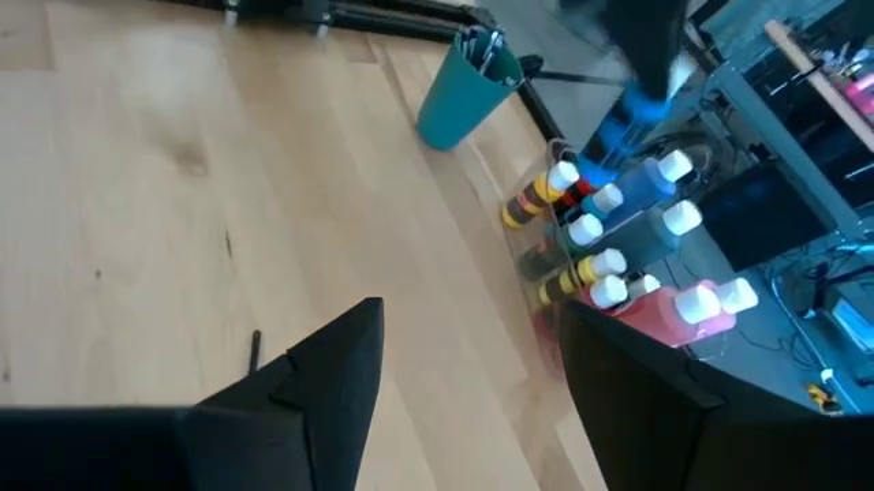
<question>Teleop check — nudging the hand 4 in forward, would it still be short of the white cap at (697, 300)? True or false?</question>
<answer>true</answer>
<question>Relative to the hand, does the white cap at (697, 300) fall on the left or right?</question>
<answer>right</answer>
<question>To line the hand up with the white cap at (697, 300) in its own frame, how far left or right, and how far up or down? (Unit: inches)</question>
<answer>8.1 in right, then 4.6 in down</answer>
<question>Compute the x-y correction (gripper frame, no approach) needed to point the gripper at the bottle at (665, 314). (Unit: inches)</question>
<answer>7.2 in right, then 5.2 in down</answer>
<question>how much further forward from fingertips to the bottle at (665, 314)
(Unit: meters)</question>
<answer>around 0.231 m</answer>
